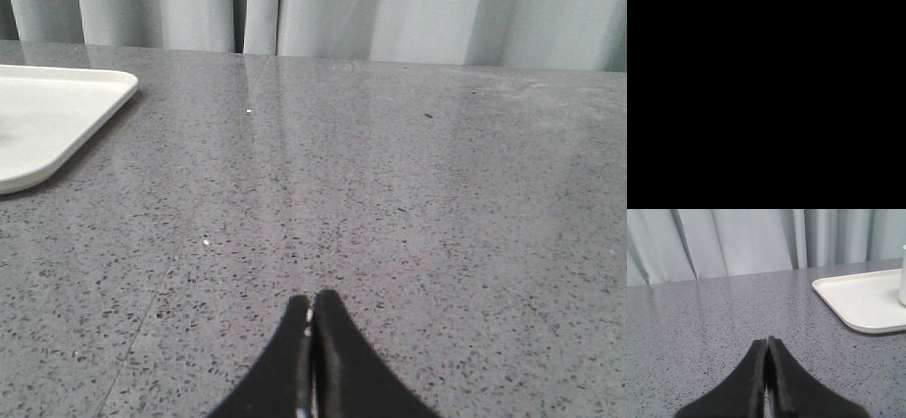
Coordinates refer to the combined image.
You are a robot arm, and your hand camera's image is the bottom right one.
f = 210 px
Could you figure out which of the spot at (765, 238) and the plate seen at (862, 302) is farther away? the spot at (765, 238)
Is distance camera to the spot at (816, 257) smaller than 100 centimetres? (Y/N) Y
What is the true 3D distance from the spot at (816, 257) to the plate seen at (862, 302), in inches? 10.6 inches
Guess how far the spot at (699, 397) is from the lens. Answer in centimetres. 20.5 centimetres
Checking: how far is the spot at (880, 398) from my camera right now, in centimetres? 18.5 centimetres
